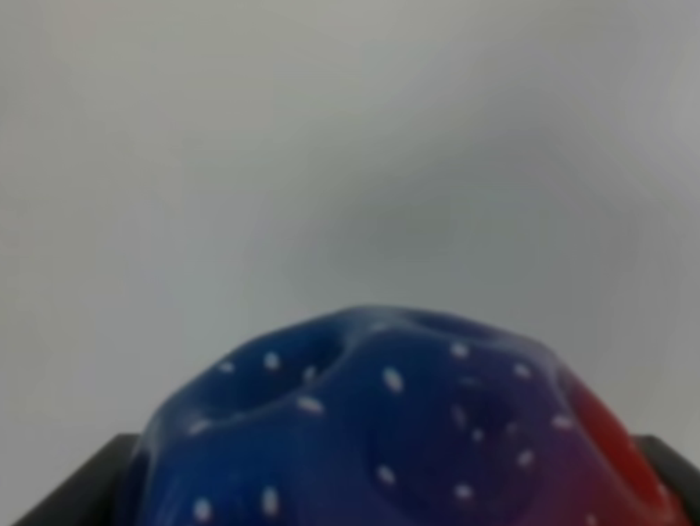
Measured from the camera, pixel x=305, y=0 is 32.2 cm away.
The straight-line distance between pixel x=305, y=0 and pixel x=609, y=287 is 15.5 cm.
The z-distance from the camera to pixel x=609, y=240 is 29.9 cm.
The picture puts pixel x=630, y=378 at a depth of 28.7 cm.
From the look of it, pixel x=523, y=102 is 30.7 cm from the camera.
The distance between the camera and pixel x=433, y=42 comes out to 31.4 cm.
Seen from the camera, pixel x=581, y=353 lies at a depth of 29.1 cm.
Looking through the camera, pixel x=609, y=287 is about 29.7 cm away.
